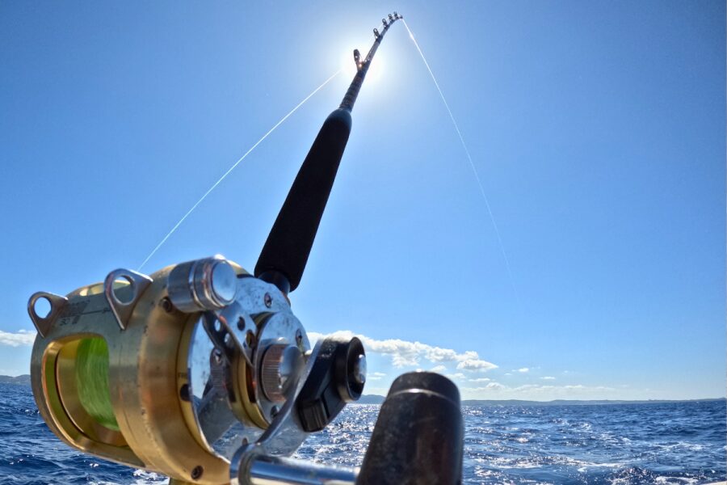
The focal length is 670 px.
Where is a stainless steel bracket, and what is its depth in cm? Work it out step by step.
Location: (124, 293)
Edge pixels: (119, 326), (131, 270)
Size in the image = sqrt((131 - 119)^2 + (326 - 270)^2) = 57 px
True size: about 3.2 cm
Depth = focal length * true size / size in the image = 670 * 3.2 / 57 = 37.6 cm
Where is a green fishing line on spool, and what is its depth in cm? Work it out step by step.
Location: (94, 381)
Edge pixels: (87, 339), (103, 425)
Size in the image = sqrt((103 - 87)^2 + (425 - 339)^2) = 87 px
True size: about 5.6 cm
Depth = focal length * true size / size in the image = 670 * 5.6 / 87 = 43.1 cm
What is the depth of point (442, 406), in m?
0.310
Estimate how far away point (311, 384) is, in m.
0.392
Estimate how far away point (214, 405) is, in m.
0.381
